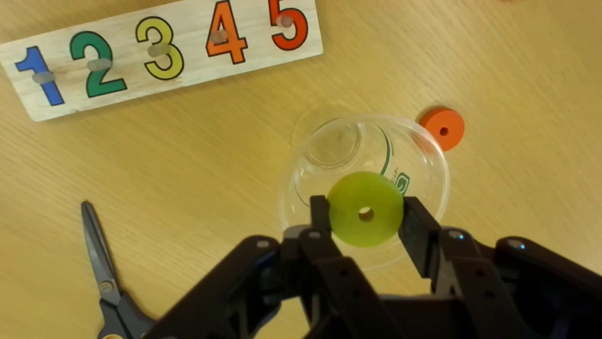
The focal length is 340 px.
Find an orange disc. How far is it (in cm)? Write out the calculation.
Pixel: (452, 129)
Opposite edges: (430, 108), (459, 142)
Size in pixels = √((459 − 430)² + (142 − 108)²) = 45 px
Actual size ≈ 3.8 cm
Depth = focal length × actual size / size in pixels = 340 × 3.8 / 45 = 28.7 cm
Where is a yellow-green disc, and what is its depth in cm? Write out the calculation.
Pixel: (348, 206)
Opposite edges: (362, 171), (371, 247)
Size in pixels = √((371 − 362)² + (247 − 171)²) = 77 px
Actual size ≈ 3.7 cm
Depth = focal length × actual size / size in pixels = 340 × 3.7 / 77 = 16.3 cm
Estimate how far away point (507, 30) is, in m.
0.269
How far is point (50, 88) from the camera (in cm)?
24.2
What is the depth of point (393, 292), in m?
0.360
